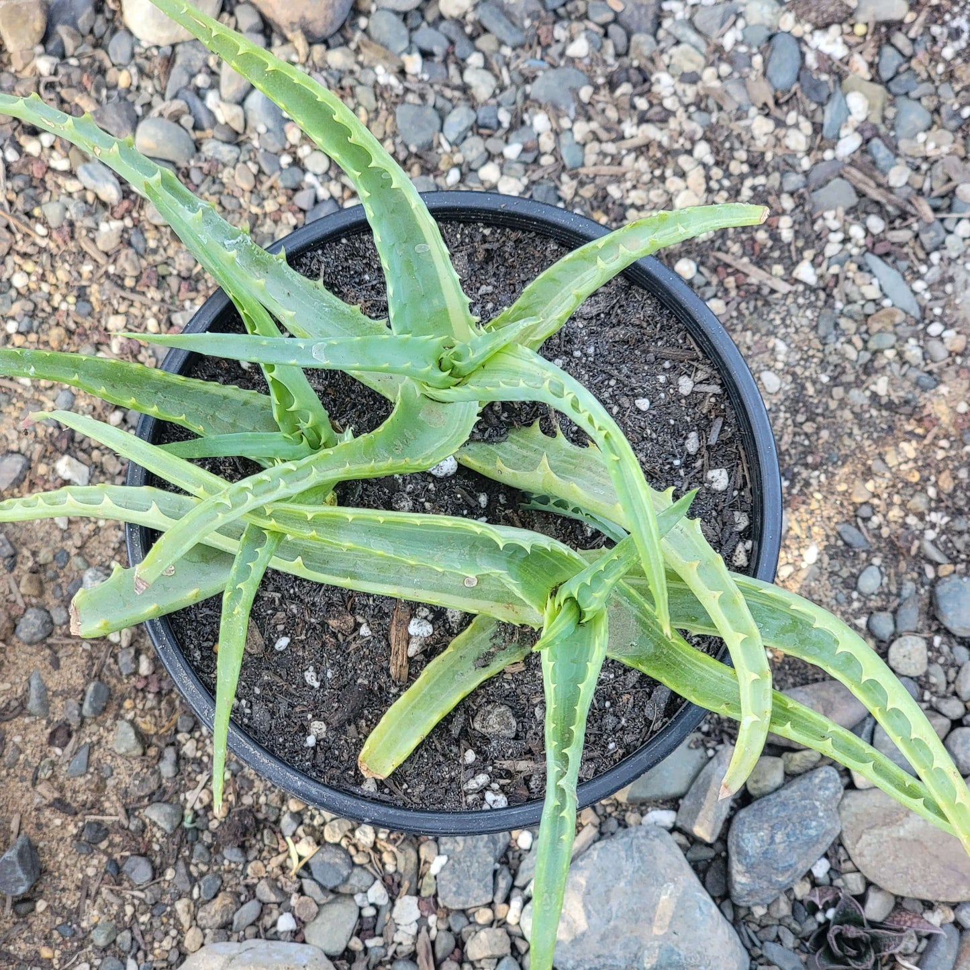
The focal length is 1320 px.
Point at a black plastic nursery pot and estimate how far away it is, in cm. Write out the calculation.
Position in the image: (748, 435)
Endpoints: (311, 803), (651, 260)
Size in pixels = √((651 - 311)² + (803 - 260)²) = 641 px
True size ≈ 18.4 cm
Depth = focal length · true size / size in pixels = 1320 · 18.4 / 641 = 37.9 cm
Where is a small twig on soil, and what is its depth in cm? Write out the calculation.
Position in the image: (400, 641)
Endpoints: (398, 683), (400, 599)
Size in pixels = √((400 - 398)² + (683 - 599)²) = 84 px
True size ≈ 2.4 cm
Depth = focal length · true size / size in pixels = 1320 · 2.4 / 84 = 37.7 cm
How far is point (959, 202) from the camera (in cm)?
47.6
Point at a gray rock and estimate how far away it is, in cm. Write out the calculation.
Position in the image: (782, 836)
Endpoints: (732, 898), (837, 772)
Size in pixels = √((837 - 732)² + (898 - 772)²) = 164 px
True size ≈ 5.4 cm
Depth = focal length · true size / size in pixels = 1320 · 5.4 / 164 = 43.5 cm
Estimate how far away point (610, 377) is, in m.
0.39
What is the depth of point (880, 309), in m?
0.47
